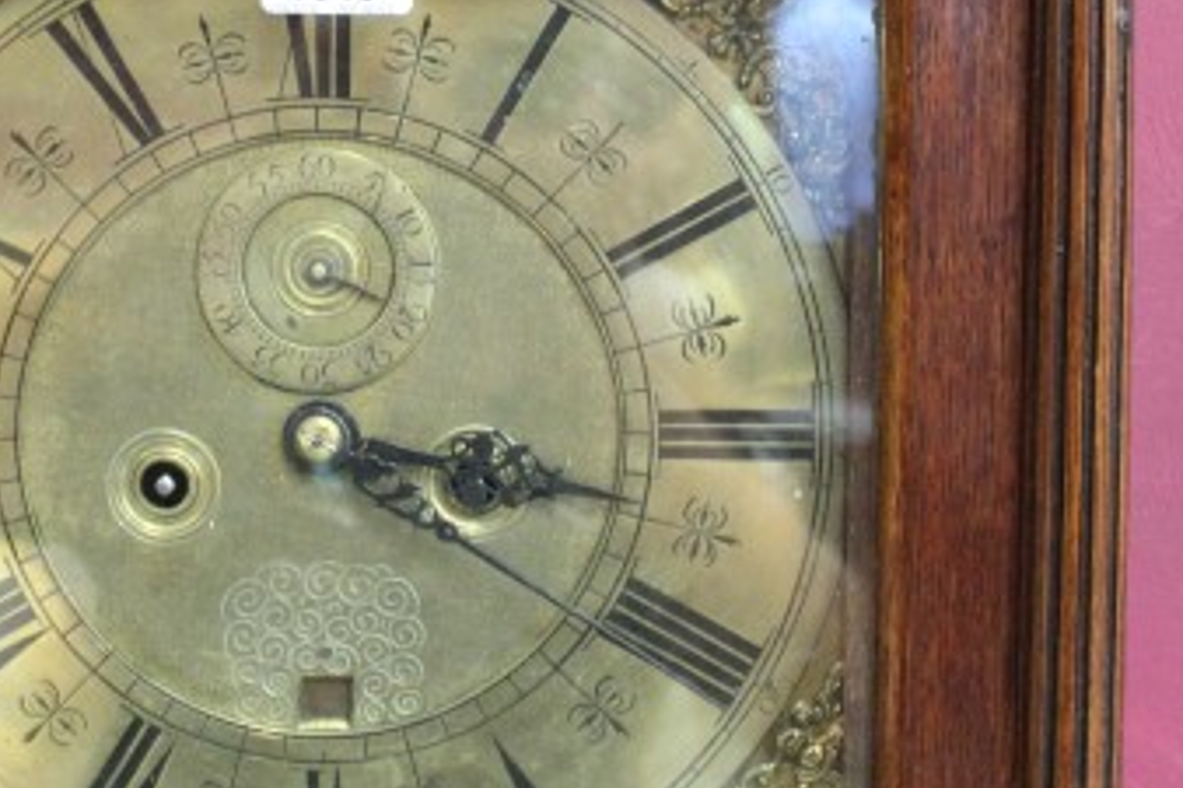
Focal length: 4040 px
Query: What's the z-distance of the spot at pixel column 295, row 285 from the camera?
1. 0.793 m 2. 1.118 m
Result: 2
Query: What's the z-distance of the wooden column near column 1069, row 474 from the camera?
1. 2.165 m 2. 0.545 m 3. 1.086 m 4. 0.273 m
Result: 3
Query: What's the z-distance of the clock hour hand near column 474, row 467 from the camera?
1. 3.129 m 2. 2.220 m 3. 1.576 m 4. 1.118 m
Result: 4
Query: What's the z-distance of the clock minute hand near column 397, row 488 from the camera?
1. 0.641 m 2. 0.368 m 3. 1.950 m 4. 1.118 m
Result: 4
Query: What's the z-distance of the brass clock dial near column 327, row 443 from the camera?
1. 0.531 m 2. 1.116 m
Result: 2
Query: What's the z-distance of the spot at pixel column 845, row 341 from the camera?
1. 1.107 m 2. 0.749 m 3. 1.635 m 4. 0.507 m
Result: 1
